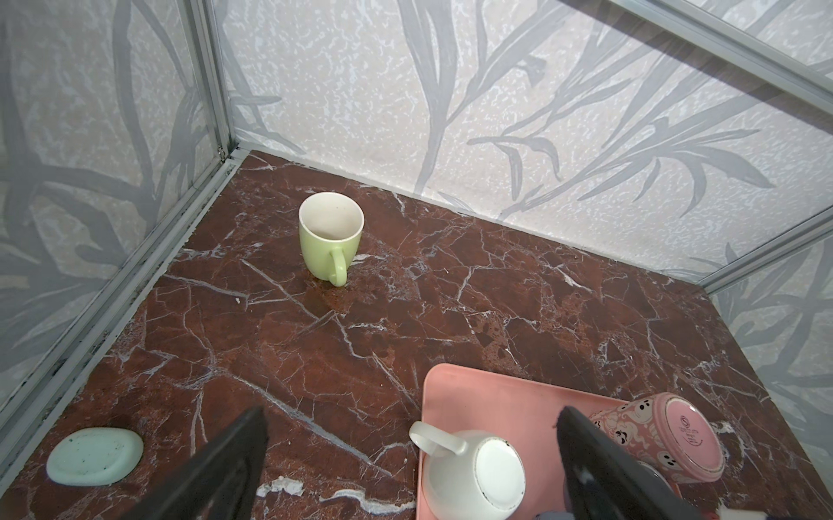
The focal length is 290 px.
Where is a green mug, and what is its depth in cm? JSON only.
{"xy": [331, 217], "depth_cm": 42.5}
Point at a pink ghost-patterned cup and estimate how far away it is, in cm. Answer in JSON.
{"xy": [657, 427], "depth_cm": 33.5}
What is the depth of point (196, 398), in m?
0.31
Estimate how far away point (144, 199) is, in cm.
42.7
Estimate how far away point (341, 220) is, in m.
0.42
